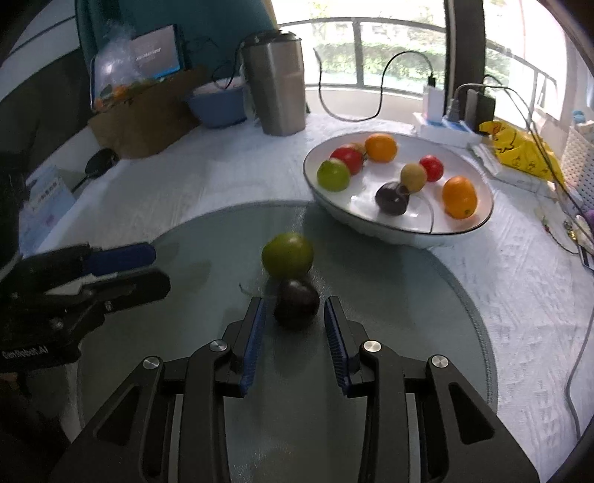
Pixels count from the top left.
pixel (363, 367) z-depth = 7 centimeters
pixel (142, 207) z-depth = 24 centimeters
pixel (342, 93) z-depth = 151 centimeters
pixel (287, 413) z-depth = 9 centimeters
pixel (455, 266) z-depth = 14 centimeters
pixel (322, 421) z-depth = 9 centimeters
